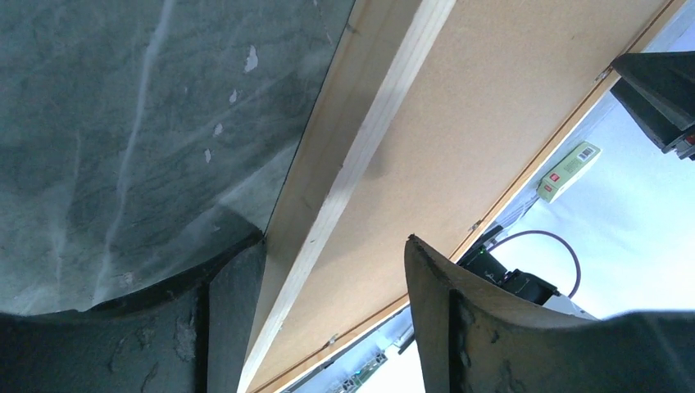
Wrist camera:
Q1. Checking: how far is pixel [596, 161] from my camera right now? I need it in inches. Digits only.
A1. 27.1

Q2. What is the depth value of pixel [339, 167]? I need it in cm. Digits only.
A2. 11.5

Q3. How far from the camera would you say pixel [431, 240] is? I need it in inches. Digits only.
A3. 12.7

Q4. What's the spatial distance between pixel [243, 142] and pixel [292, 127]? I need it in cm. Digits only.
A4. 1.8

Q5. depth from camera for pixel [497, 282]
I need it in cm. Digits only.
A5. 58.3

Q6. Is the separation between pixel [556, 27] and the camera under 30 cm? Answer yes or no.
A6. yes

